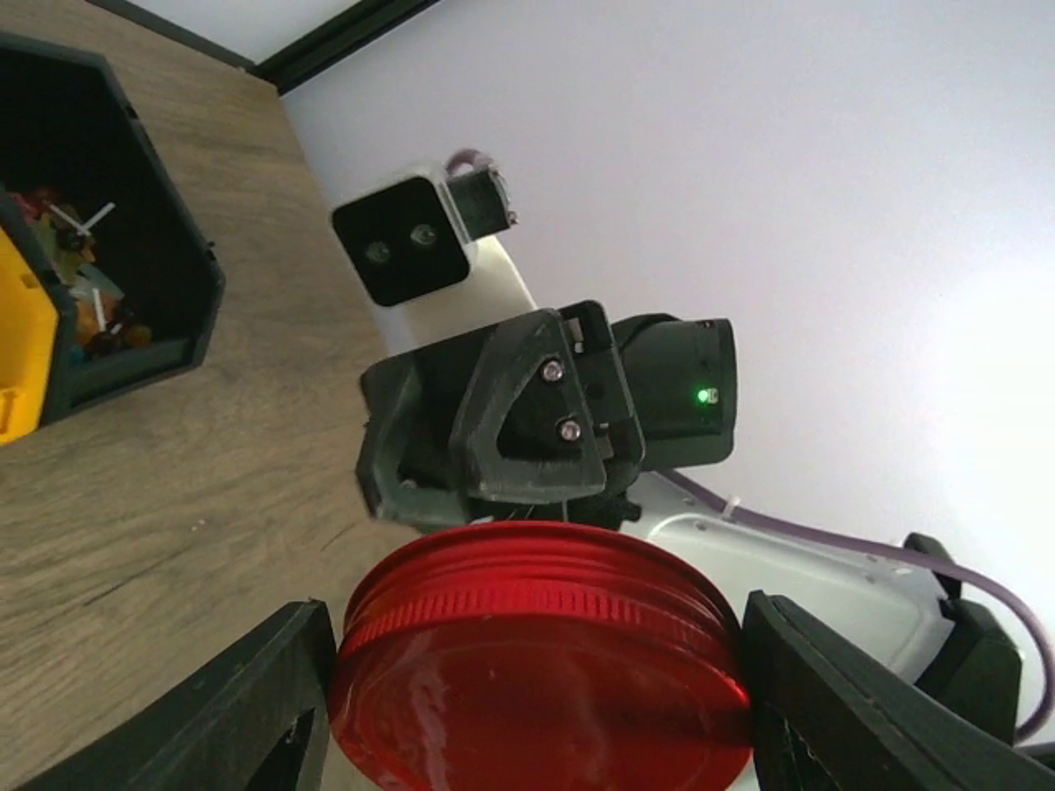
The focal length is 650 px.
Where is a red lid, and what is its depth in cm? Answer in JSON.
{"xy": [536, 676], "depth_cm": 7.8}
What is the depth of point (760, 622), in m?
0.088
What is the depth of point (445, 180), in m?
0.226
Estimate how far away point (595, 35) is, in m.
0.667
